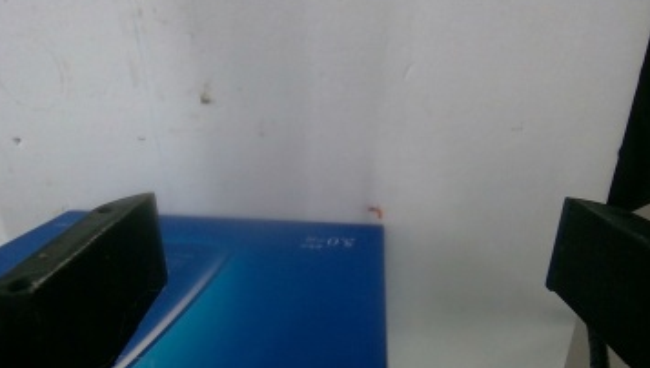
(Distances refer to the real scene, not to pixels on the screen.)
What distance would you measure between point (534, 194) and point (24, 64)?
1.156 ft

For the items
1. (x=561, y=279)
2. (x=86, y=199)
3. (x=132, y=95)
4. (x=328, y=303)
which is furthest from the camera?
(x=86, y=199)

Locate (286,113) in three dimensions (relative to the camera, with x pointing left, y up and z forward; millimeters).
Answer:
(25, 45, 257)

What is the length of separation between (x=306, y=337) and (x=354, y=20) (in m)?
0.176

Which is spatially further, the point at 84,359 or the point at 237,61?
the point at 237,61

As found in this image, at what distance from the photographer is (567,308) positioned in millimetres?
287

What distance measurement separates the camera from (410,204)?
0.270 m

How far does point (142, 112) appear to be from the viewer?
26.8 centimetres

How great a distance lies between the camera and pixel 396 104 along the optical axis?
24.8 centimetres

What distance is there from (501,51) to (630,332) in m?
0.195

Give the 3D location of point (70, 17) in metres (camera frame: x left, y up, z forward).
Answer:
(0.164, 0.107, 0.251)

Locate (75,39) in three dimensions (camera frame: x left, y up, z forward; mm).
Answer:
(163, 95, 255)

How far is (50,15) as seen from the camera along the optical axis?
252 millimetres

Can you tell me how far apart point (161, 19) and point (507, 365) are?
0.353 metres

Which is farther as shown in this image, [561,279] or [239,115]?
[239,115]

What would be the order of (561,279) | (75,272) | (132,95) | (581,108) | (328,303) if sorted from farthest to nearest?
(132,95), (581,108), (328,303), (561,279), (75,272)

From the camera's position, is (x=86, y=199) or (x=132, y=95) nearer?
(x=132, y=95)

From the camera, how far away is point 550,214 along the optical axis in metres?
0.262

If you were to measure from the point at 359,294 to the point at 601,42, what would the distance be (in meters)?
0.193

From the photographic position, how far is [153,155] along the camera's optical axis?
279mm

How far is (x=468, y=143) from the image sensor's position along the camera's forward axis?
0.825 ft

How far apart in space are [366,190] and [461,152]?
0.214 ft

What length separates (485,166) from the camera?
25.6 centimetres
